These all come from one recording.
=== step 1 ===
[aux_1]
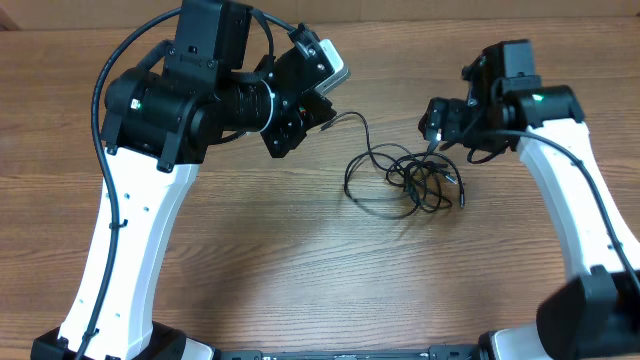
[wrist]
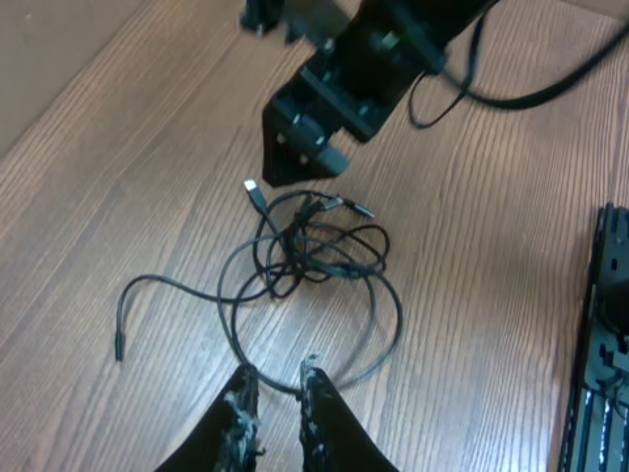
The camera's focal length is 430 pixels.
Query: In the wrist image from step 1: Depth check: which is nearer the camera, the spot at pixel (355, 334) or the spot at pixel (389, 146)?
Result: The spot at pixel (355, 334)
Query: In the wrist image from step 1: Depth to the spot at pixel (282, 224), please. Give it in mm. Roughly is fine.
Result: 532 mm
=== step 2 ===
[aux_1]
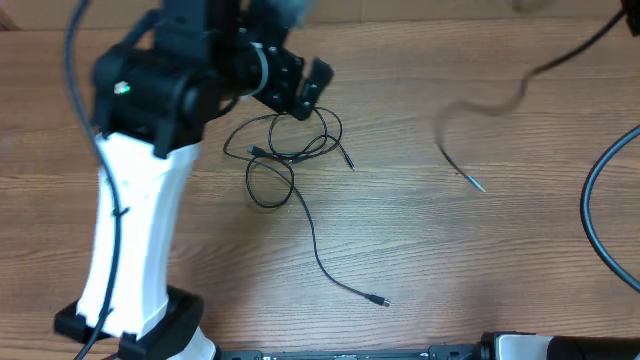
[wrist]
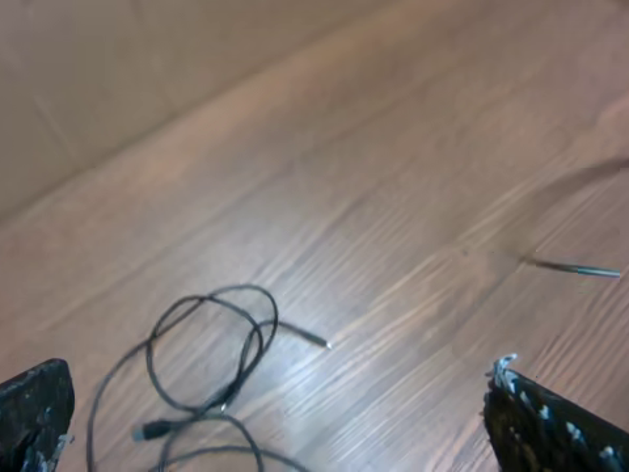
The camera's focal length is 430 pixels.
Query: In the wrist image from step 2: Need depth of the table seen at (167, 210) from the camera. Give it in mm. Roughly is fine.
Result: 547 mm
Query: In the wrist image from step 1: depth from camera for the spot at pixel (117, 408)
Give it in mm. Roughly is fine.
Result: 425 mm
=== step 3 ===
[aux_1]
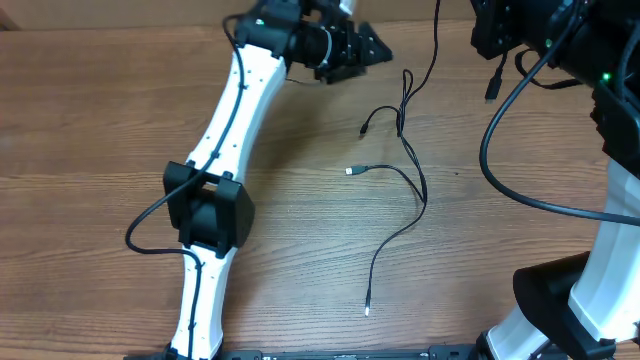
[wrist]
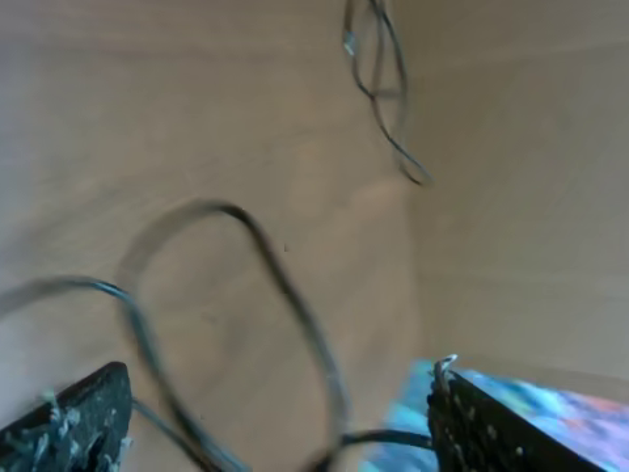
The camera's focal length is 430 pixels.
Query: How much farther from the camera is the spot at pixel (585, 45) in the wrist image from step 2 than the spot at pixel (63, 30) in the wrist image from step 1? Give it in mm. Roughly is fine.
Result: 168 mm
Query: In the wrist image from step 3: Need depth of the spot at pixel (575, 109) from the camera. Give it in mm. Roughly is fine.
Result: 665 mm
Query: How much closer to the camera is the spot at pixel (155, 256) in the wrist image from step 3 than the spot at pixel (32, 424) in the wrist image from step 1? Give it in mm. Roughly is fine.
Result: 75 mm
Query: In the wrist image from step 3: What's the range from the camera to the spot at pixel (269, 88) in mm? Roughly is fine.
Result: 452 mm
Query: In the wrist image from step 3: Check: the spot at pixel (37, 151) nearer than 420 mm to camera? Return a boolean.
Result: True
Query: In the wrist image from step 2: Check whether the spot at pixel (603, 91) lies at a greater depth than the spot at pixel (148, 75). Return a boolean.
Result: True
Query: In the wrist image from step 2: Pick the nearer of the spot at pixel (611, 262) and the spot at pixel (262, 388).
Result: The spot at pixel (262, 388)
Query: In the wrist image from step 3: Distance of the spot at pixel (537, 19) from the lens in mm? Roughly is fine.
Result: 648 mm
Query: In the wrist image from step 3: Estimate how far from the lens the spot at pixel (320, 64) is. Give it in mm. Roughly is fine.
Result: 537 mm
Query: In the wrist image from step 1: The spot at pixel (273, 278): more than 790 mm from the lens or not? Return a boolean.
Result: False
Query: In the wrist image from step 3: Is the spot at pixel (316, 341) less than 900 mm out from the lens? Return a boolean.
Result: True
